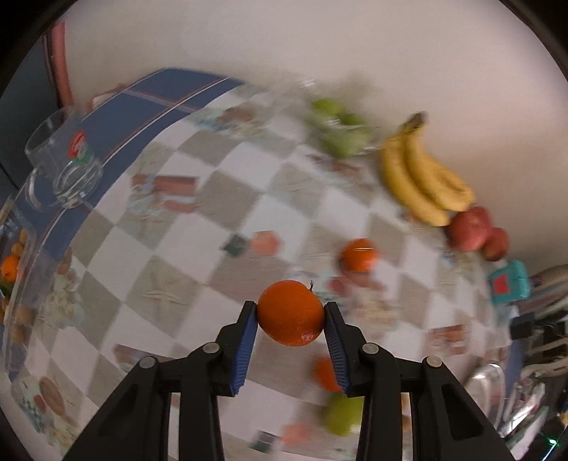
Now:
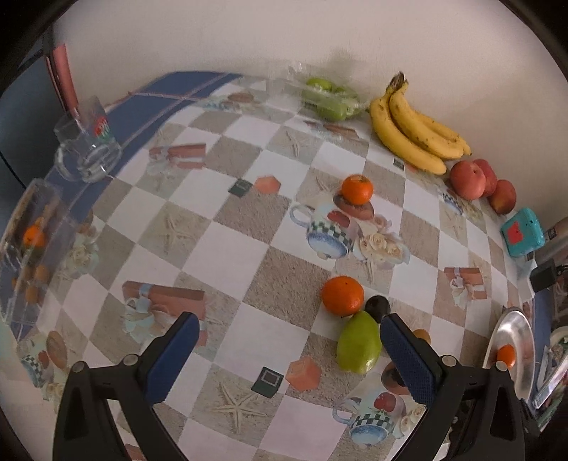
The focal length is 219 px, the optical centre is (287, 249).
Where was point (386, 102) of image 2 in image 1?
[400, 144]
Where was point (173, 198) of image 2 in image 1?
[161, 250]
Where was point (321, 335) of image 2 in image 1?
[311, 403]
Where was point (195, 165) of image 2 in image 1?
[185, 208]
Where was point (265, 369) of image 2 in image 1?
[259, 431]
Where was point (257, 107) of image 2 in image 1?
[258, 130]
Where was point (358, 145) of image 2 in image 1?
[362, 192]
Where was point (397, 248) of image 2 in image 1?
[391, 315]
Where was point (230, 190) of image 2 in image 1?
[224, 248]
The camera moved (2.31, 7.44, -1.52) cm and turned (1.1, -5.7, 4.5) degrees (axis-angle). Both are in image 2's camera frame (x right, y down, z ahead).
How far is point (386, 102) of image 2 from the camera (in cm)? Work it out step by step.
Same point in image 1: (400, 144)
Lens distortion: too large to triangulate
Depth by eye ≈ 27.9 cm
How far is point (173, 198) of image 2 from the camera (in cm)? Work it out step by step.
Same point in image 1: (161, 250)
Lens distortion: too large to triangulate
Depth by eye ≈ 22.5 cm
